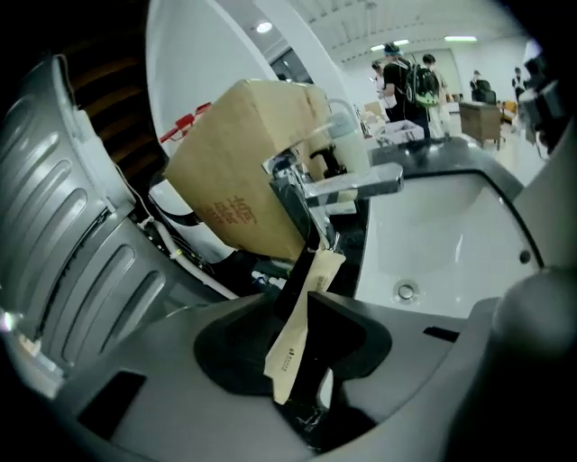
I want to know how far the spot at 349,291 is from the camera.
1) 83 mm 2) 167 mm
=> 2) 167 mm
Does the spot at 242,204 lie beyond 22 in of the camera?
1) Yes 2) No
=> 2) No
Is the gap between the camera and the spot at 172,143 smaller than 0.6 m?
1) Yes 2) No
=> 1) Yes
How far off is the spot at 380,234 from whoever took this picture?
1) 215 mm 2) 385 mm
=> 1) 215 mm
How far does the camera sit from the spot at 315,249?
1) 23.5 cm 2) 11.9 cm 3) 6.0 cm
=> 1) 23.5 cm
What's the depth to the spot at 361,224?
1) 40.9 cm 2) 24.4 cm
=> 2) 24.4 cm
